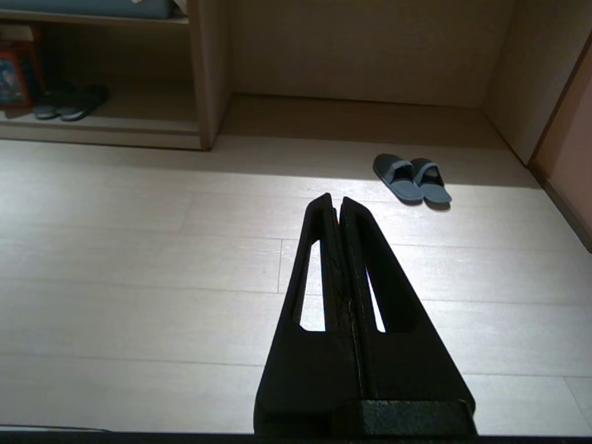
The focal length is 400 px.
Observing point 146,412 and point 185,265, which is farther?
point 185,265

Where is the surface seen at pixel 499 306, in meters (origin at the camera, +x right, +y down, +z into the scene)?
(0.495, 0.205, 0.955)

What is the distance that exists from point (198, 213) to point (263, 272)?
30.7cm

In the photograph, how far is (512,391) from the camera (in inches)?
30.83

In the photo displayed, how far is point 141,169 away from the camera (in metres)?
1.34

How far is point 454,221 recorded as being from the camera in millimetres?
1206

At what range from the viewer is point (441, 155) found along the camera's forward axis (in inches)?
59.38

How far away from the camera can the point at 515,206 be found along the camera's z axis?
1.28 meters

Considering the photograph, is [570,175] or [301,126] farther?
[301,126]

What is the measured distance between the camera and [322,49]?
5.626 ft

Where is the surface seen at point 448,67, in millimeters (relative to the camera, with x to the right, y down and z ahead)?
(675, -684, 1741)

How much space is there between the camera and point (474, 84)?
1779 mm

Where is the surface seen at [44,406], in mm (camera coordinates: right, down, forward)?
(-453, 333, 723)

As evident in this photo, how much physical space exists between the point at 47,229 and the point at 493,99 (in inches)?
68.86

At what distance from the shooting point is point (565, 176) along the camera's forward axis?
1256 millimetres

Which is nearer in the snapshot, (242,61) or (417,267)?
(417,267)

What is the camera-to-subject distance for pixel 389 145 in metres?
1.55

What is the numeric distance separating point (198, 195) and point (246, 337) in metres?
0.54

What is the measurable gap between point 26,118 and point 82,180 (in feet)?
1.28

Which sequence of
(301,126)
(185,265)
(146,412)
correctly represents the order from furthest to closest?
(301,126) → (185,265) → (146,412)

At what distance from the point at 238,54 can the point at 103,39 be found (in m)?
0.57

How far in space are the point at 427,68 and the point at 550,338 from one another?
127.6 centimetres

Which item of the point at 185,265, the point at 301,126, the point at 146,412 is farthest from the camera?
the point at 301,126
